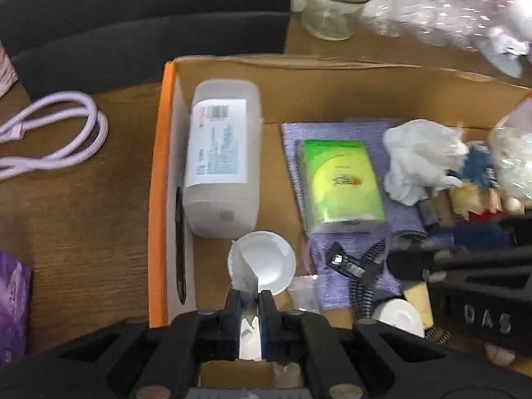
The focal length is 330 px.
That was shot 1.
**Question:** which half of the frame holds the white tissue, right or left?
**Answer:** Right.

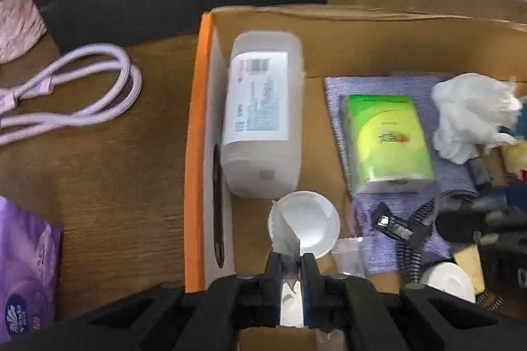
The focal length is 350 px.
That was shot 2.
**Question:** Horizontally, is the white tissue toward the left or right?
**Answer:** Right.

